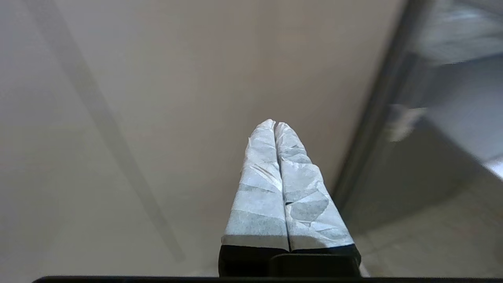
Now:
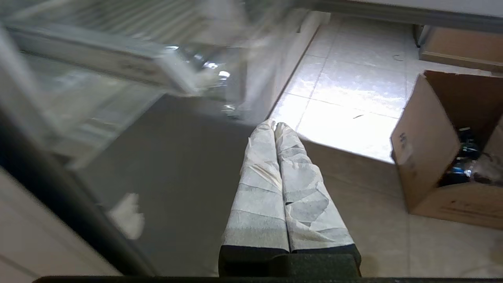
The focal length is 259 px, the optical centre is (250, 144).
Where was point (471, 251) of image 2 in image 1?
out of view
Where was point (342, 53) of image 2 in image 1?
hidden
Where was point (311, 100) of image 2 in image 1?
hidden
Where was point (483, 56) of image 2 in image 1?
out of view
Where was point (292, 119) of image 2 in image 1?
hidden
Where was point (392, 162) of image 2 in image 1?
hidden
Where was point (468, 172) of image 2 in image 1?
out of view
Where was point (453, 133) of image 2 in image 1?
out of view
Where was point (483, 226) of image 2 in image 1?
out of view
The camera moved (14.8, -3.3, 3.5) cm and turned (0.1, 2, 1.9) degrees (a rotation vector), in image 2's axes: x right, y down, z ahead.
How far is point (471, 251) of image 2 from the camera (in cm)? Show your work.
Match in image 1: out of view, so can't triangulate
Estimated depth ≈ 100.5 cm
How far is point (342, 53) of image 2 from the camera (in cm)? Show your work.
Match in image 1: hidden, so can't triangulate
Estimated depth ≈ 215.1 cm
